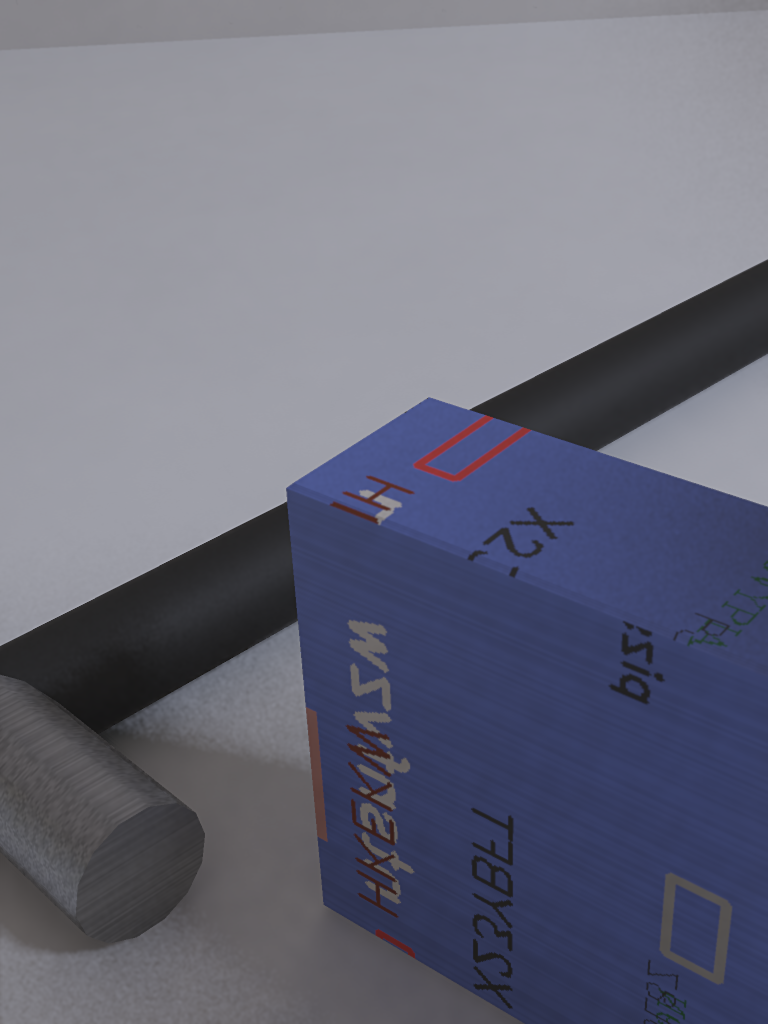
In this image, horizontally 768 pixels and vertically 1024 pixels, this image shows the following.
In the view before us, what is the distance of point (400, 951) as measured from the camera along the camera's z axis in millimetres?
251

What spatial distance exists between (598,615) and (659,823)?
32 millimetres

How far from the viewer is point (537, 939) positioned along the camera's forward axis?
224 millimetres

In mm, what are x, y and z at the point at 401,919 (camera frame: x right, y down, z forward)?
(3, 68, 246)

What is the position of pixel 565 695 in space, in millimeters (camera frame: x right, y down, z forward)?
(24, 25, 196)

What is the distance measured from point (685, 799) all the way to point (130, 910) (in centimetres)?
10.8

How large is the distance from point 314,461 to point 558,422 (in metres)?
0.07

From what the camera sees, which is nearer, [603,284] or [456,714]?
[456,714]

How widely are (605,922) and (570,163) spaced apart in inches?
17.18

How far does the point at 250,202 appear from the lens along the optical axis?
0.57 meters

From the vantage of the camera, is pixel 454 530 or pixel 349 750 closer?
pixel 454 530

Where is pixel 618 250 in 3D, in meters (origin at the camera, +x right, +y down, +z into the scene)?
(0.082, -0.092, 0.515)

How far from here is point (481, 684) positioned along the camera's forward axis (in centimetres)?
20.6

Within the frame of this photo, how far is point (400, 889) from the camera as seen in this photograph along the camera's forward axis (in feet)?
0.79

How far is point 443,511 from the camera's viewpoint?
206 mm

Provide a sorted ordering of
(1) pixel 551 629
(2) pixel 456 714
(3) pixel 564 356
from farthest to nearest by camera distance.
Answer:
(3) pixel 564 356 > (2) pixel 456 714 > (1) pixel 551 629

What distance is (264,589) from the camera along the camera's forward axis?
31.2 centimetres

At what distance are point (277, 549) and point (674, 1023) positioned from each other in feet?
0.46

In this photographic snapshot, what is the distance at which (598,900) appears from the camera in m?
0.21

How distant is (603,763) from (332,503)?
0.05m

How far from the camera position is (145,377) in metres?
0.45

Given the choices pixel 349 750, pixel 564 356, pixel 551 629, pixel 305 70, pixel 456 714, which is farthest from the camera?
pixel 305 70
